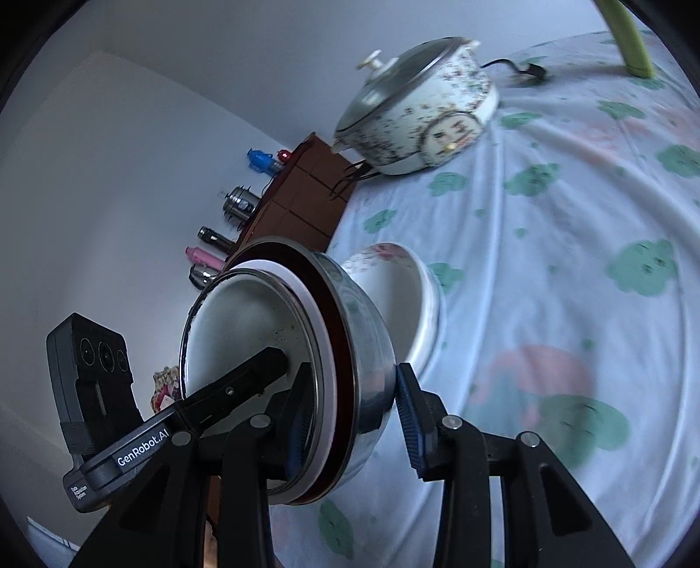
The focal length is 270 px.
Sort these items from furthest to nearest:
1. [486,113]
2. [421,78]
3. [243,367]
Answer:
[486,113] > [421,78] > [243,367]

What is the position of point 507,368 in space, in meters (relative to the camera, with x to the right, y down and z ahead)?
(0.109, 0.048, 0.164)

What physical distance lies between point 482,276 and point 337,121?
2.23m

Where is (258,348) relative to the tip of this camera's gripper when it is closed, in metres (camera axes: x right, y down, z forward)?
(-0.057, -0.009, 0.021)

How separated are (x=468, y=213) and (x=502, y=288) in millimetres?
105

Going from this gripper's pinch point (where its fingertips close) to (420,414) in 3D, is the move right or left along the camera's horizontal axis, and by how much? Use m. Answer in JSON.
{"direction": "right", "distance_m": 0.021}

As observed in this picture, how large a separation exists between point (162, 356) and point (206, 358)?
212.6 cm

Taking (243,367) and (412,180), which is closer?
(243,367)

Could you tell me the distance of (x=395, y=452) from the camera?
0.20 m

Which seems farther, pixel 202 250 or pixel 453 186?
pixel 202 250

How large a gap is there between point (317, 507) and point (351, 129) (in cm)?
47.4

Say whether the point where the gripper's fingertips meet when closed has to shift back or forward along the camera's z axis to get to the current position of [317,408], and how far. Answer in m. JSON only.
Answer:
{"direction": "back", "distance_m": 0.039}

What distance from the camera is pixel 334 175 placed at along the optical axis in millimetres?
2204

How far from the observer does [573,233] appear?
0.511 feet

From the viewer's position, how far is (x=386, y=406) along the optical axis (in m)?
0.10

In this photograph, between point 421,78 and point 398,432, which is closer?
point 398,432

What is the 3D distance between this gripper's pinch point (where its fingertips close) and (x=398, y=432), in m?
0.11

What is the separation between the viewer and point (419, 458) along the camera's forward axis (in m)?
0.07

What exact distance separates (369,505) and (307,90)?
235.7cm

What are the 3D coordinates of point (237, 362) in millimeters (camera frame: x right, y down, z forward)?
(-69, 37, 149)

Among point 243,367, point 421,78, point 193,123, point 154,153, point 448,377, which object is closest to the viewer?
point 243,367

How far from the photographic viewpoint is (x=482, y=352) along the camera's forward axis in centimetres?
18.5

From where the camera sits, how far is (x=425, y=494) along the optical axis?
0.16 metres

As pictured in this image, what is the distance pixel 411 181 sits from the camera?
0.37m

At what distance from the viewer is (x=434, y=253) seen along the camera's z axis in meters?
0.27

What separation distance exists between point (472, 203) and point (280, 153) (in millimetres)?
2348

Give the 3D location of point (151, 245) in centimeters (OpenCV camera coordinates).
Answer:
(-156.4, -42.9, 162.9)
